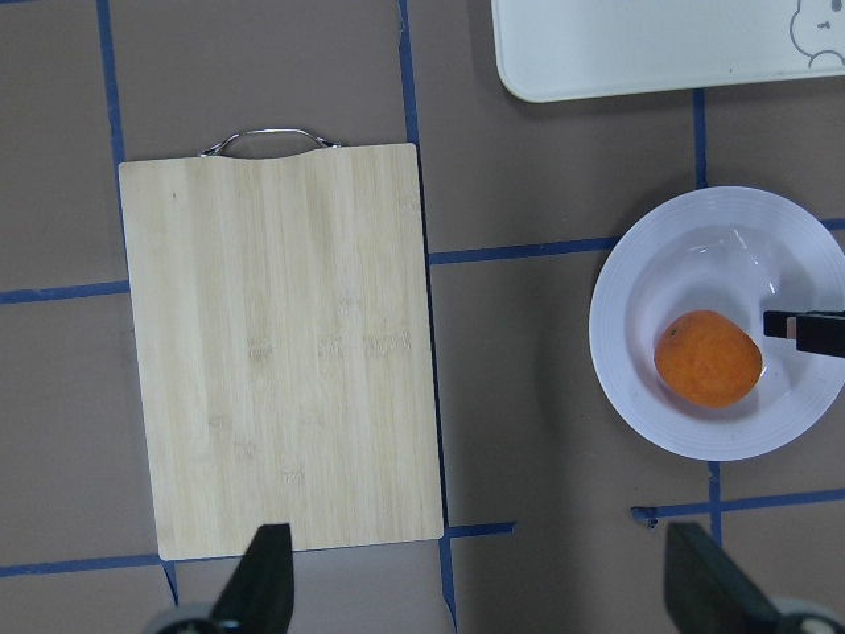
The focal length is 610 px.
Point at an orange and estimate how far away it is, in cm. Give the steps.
Position in the image: (708, 359)
Edges: (671, 324), (744, 397)
Apparent span = √((744 − 671)² + (397 − 324)²) = 103 px
Physical span ≈ 7.7 cm
Distance = focal length × physical span / apparent span = 610 × 7.7 / 103 = 45.6 cm
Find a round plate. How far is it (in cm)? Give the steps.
Position in the image: (737, 251)
Edges: (716, 188), (716, 460)
Apparent span = 460 − 188 = 272 px
Physical span ≈ 22.3 cm
Distance = focal length × physical span / apparent span = 610 × 22.3 / 272 = 50.0 cm
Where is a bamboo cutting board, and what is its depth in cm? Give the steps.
Position in the image: (280, 297)
Edges: (267, 160), (299, 549)
Apparent span = √((299 − 267)² + (549 − 160)²) = 390 px
Physical span ≈ 32.8 cm
Distance = focal length × physical span / apparent span = 610 × 32.8 / 390 = 51.3 cm
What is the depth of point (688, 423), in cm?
51.0
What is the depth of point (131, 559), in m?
0.53
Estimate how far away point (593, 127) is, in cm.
50.9
